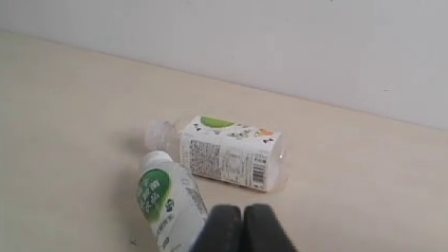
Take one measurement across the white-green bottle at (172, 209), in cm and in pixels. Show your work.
Real size ≈ 5.8 cm
Edges: (147, 219), (202, 199)
Apparent size = √((202 − 147)² + (219 − 199)²) = 59 px
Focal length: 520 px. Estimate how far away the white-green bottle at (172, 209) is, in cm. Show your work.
Distance from the camera = focal length × real size / apparent size = 520 × 5.8 / 59 = 51.1 cm
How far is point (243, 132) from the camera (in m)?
0.629
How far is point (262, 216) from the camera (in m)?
0.109
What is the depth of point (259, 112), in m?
0.804
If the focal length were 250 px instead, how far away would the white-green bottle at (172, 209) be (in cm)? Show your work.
Distance from the camera = focal length × real size / apparent size = 250 × 5.8 / 59 = 24.6 cm
